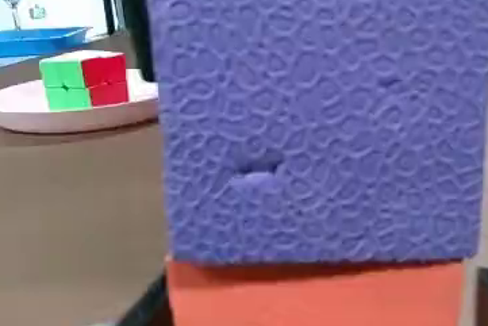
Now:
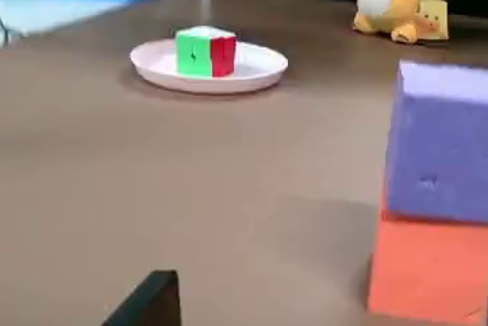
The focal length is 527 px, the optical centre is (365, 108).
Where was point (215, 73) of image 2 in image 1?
[96, 103]
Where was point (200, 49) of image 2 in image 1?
[72, 76]
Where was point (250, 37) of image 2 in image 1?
hidden
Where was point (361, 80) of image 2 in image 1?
hidden
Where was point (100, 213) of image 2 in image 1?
out of view
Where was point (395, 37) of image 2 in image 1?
hidden
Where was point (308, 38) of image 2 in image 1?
hidden
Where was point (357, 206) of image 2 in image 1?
hidden
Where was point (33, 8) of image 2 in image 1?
out of view
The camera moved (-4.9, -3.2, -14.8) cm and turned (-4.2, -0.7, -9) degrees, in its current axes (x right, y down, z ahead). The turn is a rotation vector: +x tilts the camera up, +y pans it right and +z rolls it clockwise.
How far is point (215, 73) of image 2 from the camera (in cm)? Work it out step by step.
Match in image 1: (96, 103)
Lens distortion: small
Without the rotation = (96, 103) rotated by (4.2, 0.7, 9) degrees = (109, 23)
Parallax in x = 109 − 215 = -106 px
Pixels from centre = 109 − 365 = -256 px
Depth = (focal length × move right − pixels from centre × move ahead) ÷ parallax = (527 × (-4.9) − (-256) × (-14.8)) ÷ (-106) = (-2582.3 − 3788.8) ÷ (-106) = -6371.1 ÷ (-106) = 60.1 cm
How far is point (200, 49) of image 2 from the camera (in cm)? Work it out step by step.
Match in image 1: (72, 76)
Lens distortion: small
Without the rotation = (72, 76) rotated by (4.2, 0.7, 9) degrees = (89, -8)
Parallax in x = 89 − 200 = -111 px
Pixels from centre = 89 − 365 = -276 px
Depth = (focal length × move right − pixels from centre × move ahead) ÷ parallax = (527 × (-4.9) − (-276) × (-14.8)) ÷ (-111) = (-2582.3 − 4084.8) ÷ (-111) = -6667.1 ÷ (-111) = 60.1 cm
